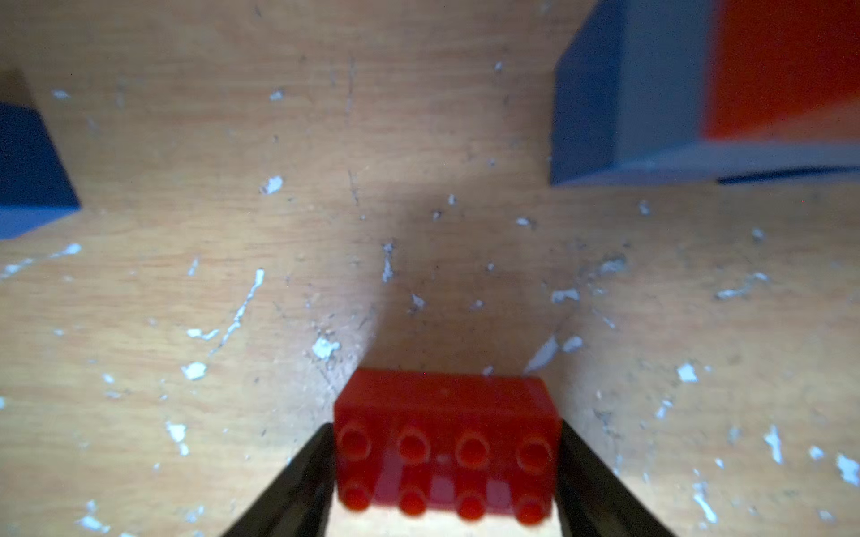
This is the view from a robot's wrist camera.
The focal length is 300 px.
Prompt: What lateral offset do the fingertips have to make up to be aligned with the red eight-stud plastic brick?
Response: Right: 0.3 cm

